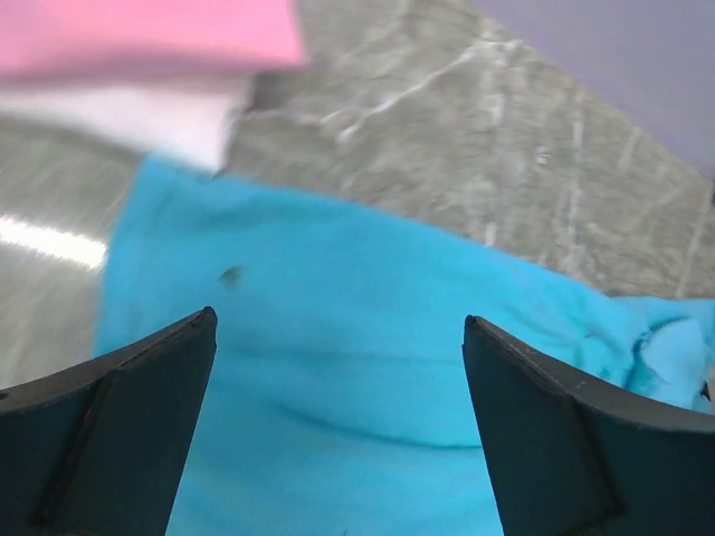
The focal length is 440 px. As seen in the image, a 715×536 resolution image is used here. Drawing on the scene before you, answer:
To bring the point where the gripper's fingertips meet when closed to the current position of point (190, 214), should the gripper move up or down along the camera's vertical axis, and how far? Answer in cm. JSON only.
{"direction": "up", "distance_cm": 4.8}

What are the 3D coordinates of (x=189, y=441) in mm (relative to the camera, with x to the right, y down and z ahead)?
(-49, 50, 127)

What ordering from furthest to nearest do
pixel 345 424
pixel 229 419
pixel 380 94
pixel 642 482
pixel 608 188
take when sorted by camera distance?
pixel 608 188 > pixel 380 94 > pixel 345 424 > pixel 229 419 > pixel 642 482

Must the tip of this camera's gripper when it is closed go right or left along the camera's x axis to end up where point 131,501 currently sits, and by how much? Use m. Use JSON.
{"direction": "left", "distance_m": 0.043}

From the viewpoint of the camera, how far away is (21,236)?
215 millimetres

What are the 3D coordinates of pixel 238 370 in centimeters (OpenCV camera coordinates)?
(-6.9, 5.8, 25.7)

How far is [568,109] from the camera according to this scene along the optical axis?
40.0 cm

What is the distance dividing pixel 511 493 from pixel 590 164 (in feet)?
1.28

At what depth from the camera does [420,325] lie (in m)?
0.32

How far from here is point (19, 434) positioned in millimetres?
63

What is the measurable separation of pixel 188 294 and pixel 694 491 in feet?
0.77

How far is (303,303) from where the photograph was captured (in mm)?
276

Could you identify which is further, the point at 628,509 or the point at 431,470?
the point at 431,470

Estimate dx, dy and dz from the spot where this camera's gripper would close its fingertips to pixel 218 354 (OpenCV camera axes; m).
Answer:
(-0.074, 0.031, 0.103)

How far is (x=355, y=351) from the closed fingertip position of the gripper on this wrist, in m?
0.14

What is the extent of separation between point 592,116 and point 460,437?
32.3 centimetres

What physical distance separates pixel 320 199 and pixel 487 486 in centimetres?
25.4

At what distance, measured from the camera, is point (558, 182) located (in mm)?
389

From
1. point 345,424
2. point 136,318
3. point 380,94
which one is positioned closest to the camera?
point 136,318

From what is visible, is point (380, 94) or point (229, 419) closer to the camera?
point (229, 419)

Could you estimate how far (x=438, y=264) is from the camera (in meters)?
0.32

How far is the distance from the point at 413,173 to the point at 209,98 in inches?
5.94

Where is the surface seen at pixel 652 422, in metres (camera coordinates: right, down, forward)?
(0.041, 0.021, 0.060)

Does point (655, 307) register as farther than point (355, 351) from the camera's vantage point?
Yes

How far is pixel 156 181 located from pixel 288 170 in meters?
0.08

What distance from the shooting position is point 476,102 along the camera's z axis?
35.0 centimetres

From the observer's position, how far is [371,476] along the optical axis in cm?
29.3
